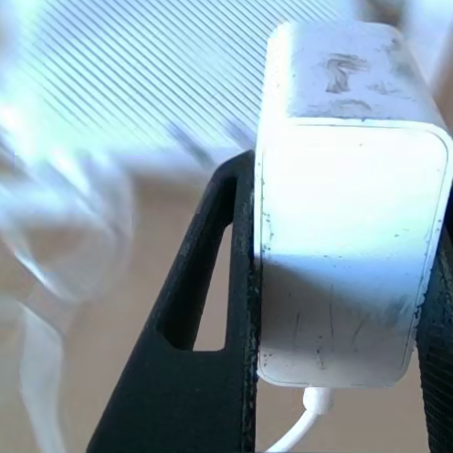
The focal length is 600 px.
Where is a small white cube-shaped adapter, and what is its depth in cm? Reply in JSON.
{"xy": [356, 152], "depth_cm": 8.8}
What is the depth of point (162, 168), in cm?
33.3
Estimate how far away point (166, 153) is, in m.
0.323
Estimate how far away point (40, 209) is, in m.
0.308
